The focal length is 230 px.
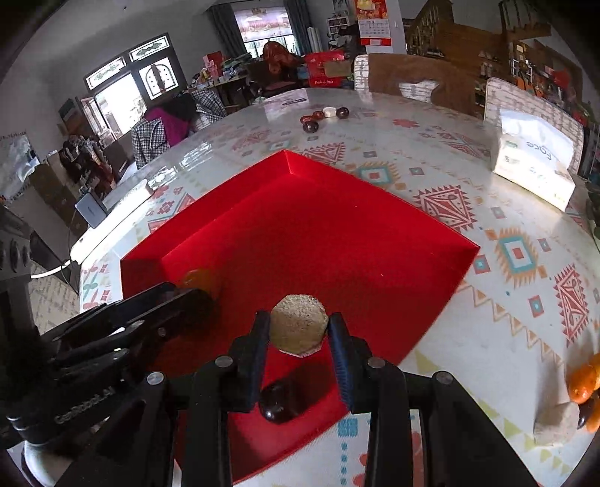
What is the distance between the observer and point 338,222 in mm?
204

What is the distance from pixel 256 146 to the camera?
1.209 feet

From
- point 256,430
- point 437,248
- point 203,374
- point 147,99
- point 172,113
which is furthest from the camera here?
point 147,99

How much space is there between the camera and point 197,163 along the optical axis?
15.40 inches

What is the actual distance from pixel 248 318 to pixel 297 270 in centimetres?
5.4

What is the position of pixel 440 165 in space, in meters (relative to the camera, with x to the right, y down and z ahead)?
(0.188, -0.122, 0.239)

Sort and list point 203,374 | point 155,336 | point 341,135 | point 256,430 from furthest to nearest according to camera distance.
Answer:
point 341,135 > point 256,430 > point 155,336 > point 203,374

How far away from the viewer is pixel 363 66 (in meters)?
0.618

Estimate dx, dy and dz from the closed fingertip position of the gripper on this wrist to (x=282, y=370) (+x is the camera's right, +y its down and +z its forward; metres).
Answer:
(-0.010, 0.035, 0.006)

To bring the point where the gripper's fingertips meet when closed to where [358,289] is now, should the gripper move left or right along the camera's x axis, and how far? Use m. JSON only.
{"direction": "right", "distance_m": 0.043}

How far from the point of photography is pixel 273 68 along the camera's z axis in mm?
2455

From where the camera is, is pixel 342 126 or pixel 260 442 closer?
pixel 260 442

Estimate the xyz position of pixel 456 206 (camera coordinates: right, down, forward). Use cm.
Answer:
(16.6, -5.4, 19.2)

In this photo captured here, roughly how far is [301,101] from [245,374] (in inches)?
26.27

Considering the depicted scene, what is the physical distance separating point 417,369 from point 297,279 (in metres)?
0.110

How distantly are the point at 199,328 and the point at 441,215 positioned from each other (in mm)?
239

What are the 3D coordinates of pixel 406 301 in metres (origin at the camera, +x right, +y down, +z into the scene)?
(0.077, 0.030, 0.145)

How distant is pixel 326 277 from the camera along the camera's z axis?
0.566 feet

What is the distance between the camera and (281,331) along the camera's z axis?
0.365 ft

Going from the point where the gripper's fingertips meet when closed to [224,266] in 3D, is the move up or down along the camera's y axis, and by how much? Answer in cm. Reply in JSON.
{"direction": "up", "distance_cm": 2.9}

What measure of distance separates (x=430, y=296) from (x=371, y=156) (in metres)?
0.212

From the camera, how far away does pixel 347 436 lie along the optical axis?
103 mm

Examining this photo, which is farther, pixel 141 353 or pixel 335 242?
pixel 335 242

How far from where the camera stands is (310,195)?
237 mm

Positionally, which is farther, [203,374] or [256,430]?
[256,430]

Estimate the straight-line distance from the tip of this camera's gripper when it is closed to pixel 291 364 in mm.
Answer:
33

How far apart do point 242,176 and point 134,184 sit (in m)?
0.409
